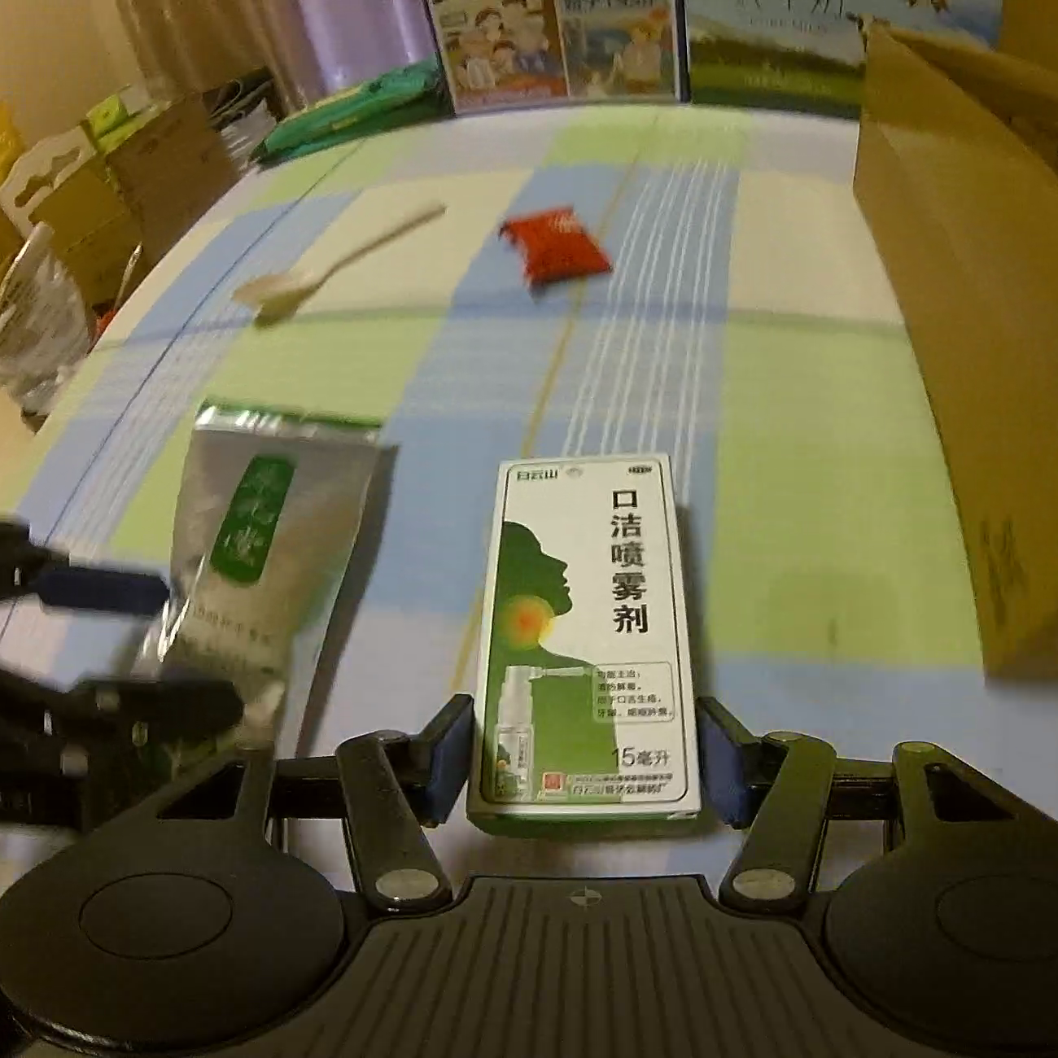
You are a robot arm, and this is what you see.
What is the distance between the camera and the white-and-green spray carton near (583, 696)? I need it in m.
About 0.128 m.
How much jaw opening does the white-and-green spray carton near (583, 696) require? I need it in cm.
Maybe 4.7 cm.
